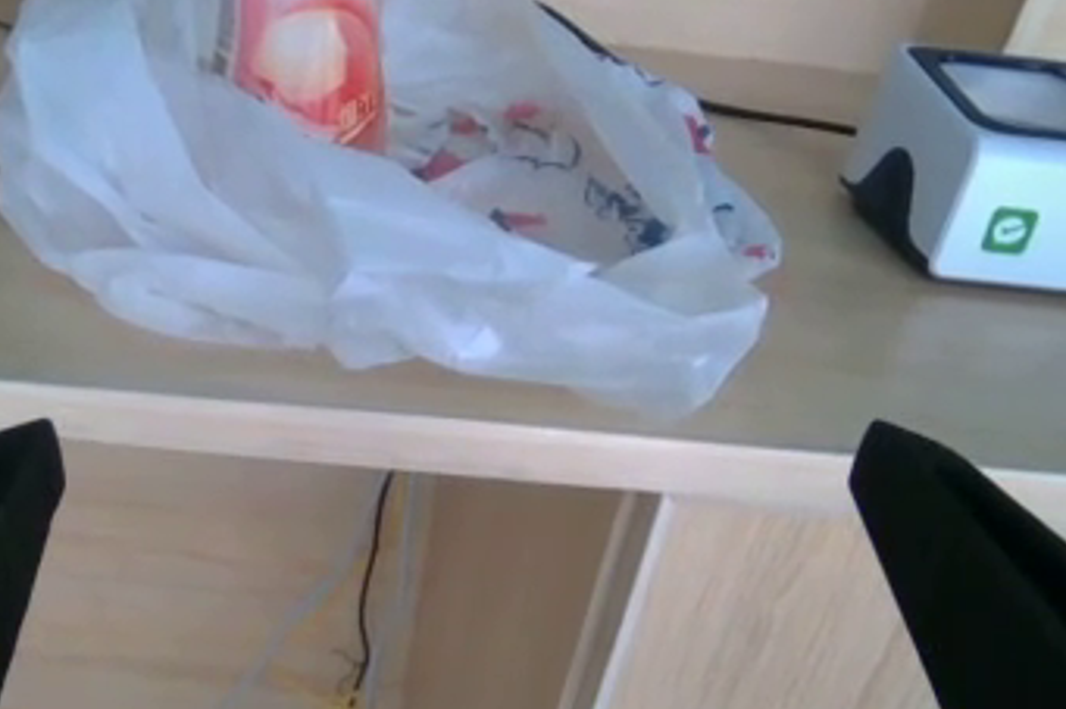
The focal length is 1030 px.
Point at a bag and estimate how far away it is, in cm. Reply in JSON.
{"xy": [533, 251], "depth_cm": 22.8}
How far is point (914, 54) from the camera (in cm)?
43.0
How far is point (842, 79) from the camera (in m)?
0.666
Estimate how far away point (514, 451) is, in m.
0.282
